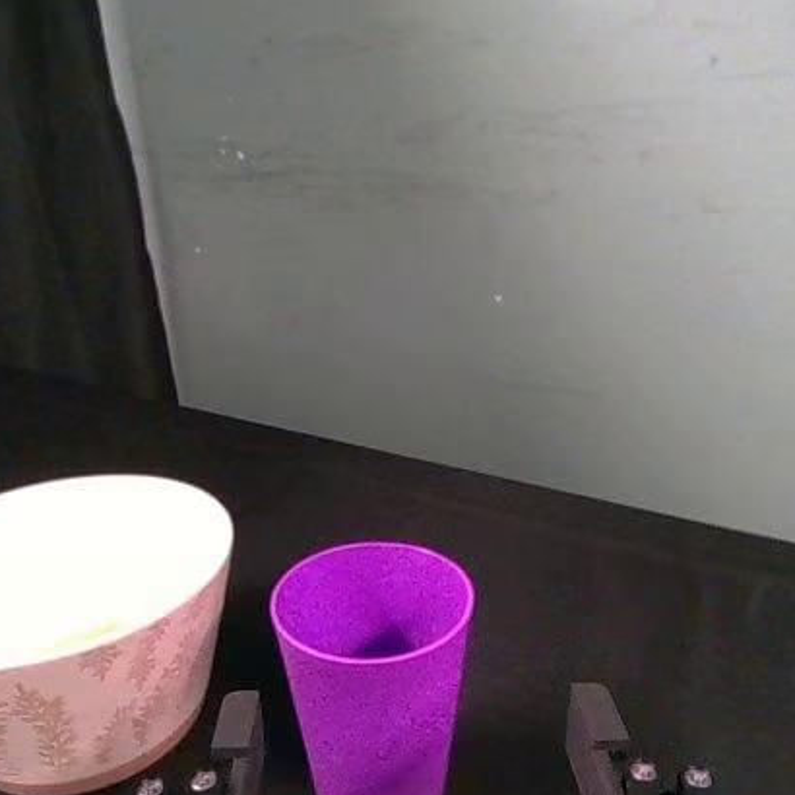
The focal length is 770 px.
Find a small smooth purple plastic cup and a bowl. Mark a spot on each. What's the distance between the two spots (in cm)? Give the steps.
Small smooth purple plastic cup: at (371, 619), depth ≈ 27.5 cm
Bowl: at (43, 619), depth ≈ 34.1 cm
Difference in the image plane ≈ 14.7 cm
Depth difference = 34.1 - 27.5 = 6.6 cm
Distance = √(difference in the image plane² + depth difference²) = √(14.7² + 6.6²) = 16.1 cm
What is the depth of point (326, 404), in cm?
93.0
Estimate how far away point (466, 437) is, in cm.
84.0
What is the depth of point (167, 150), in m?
0.925
